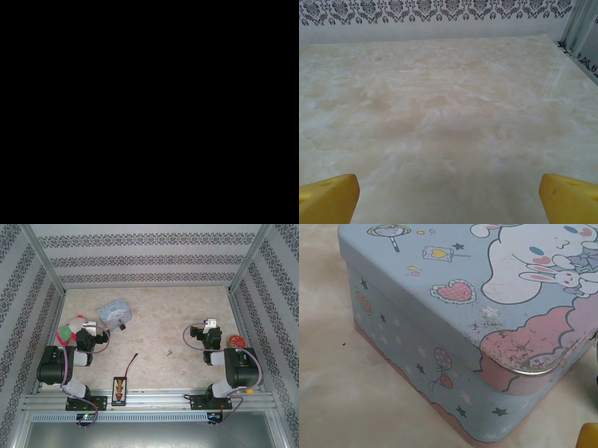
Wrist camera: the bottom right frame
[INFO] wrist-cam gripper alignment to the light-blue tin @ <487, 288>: 2.9 centimeters to the right and 2.4 centimeters up
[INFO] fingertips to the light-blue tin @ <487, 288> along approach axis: 6.3 centimeters
